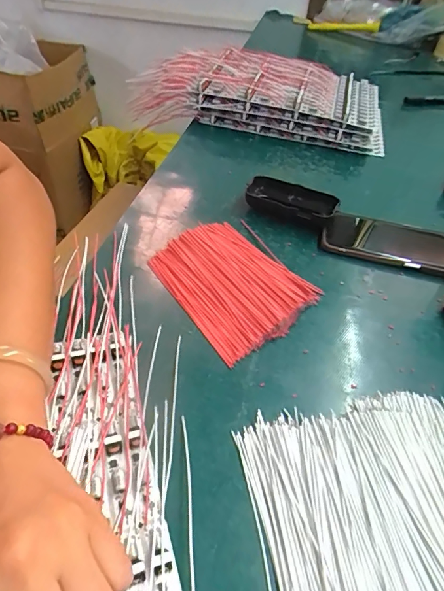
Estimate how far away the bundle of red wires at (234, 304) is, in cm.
39.6
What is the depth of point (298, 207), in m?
0.475
